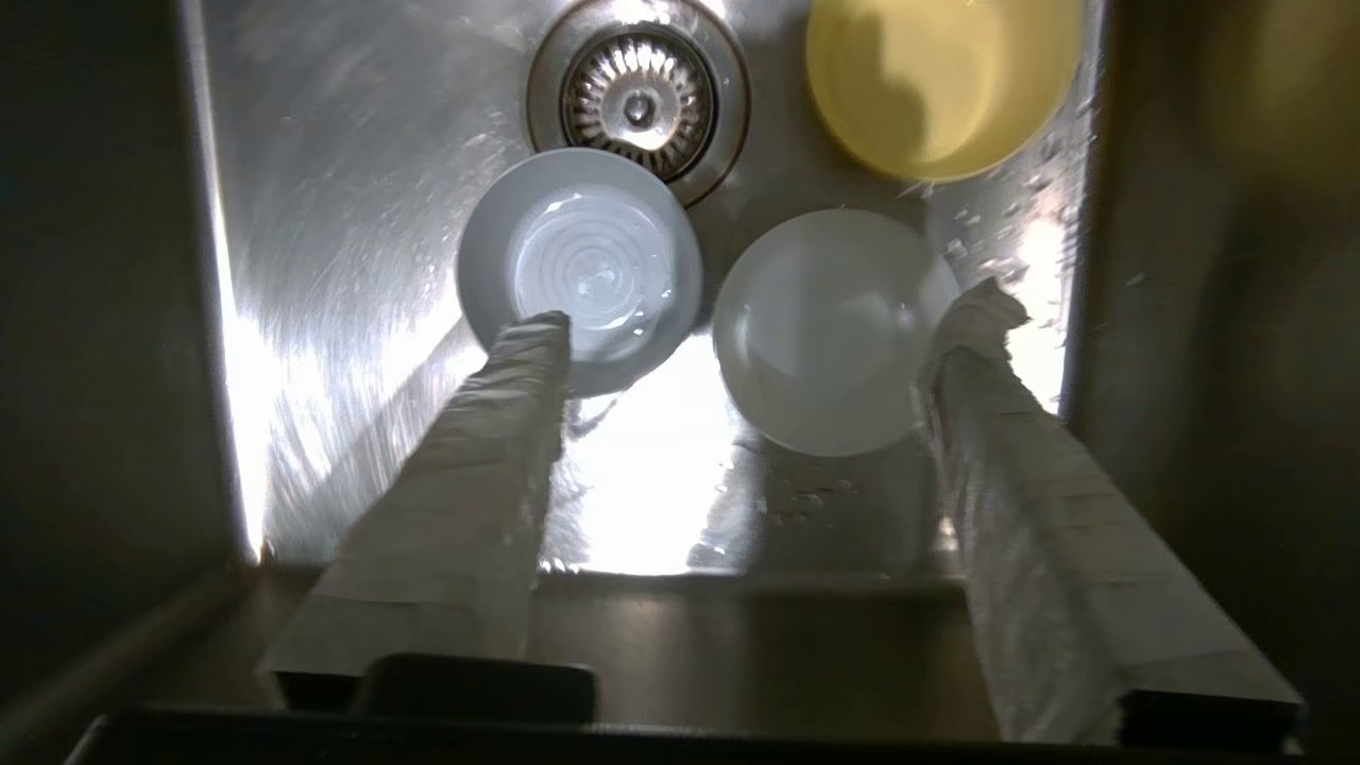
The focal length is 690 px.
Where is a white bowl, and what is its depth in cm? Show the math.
Pixel: (837, 293)
Edge pixels: (791, 449), (864, 211)
Size in the image = √((864 − 791)² + (449 − 211)²) = 249 px
True size ≈ 13.4 cm
Distance = focal length × true size / size in the image = 690 × 13.4 / 249 = 37.1 cm
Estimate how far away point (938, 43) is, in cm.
34.5
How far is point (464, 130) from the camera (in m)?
0.360
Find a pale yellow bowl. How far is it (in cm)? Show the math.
Pixel: (937, 72)
Edge pixels: (812, 90), (1068, 90)
Size in the image = 1068 − 812 = 256 px
True size ≈ 12.1 cm
Distance = focal length × true size / size in the image = 690 × 12.1 / 256 = 32.6 cm
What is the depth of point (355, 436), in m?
0.393
